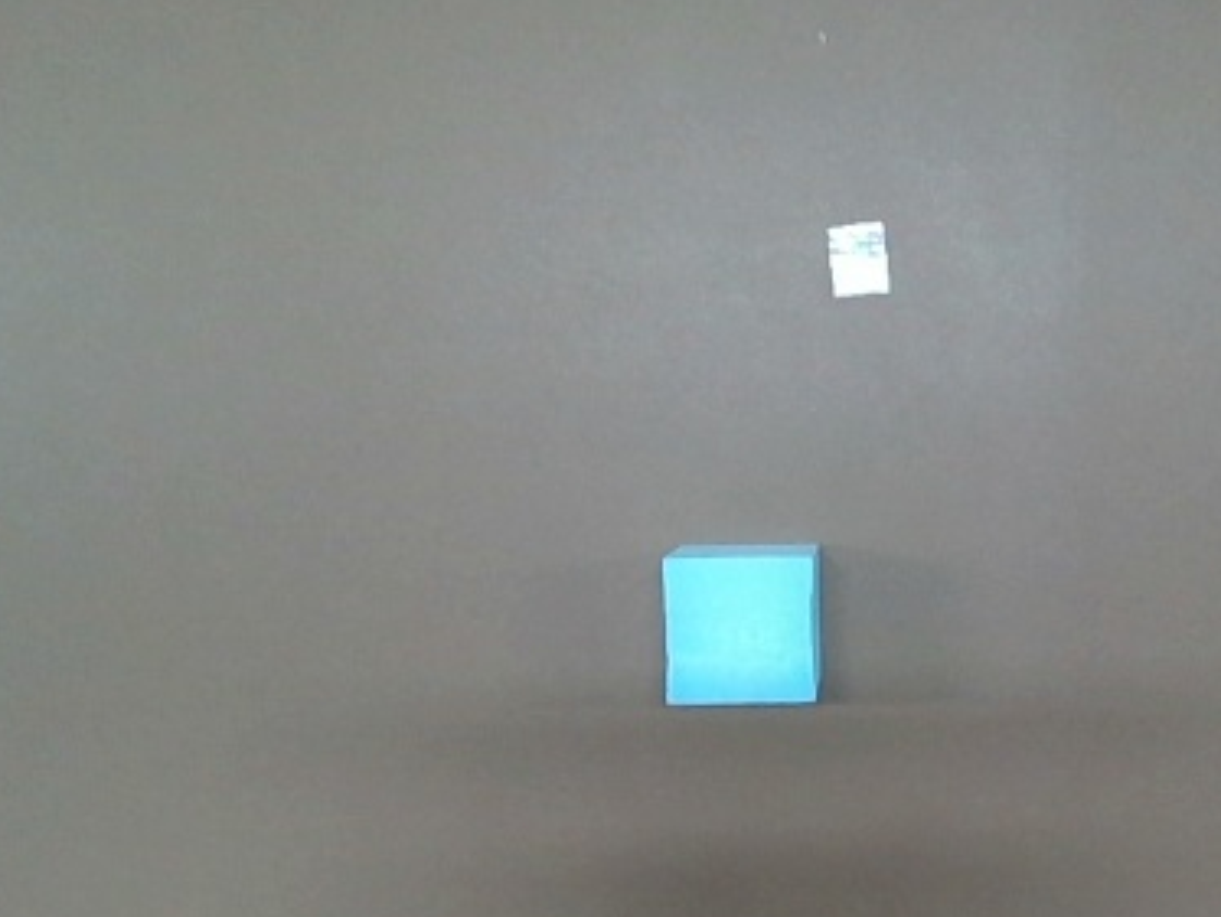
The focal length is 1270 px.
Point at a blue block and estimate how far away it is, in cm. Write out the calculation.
Location: (742, 602)
Opposite edges: (742, 546), (742, 703)
Size in pixels = 703 − 546 = 157 px
Physical size ≈ 6.3 cm
Depth = focal length × physical size / size in pixels = 1270 × 6.3 / 157 = 51.0 cm
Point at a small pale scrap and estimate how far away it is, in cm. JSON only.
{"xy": [860, 259], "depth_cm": 54.4}
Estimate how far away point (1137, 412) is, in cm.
54.8
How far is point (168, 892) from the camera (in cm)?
59.0
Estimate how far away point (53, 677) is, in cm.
57.9
